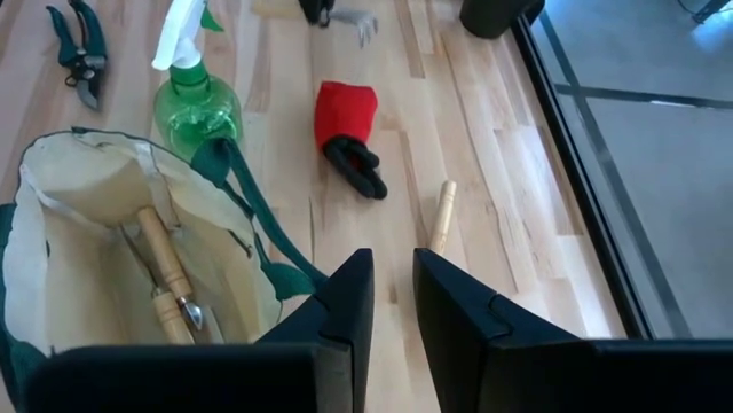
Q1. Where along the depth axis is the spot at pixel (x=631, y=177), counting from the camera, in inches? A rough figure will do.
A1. 69

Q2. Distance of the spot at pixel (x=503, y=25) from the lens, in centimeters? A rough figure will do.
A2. 59

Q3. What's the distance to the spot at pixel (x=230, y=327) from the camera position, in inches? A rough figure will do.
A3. 14

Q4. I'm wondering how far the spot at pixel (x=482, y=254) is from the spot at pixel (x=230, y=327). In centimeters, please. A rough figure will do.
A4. 28

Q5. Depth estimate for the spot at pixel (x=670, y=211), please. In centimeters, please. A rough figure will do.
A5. 170

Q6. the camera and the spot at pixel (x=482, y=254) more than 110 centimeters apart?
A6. no

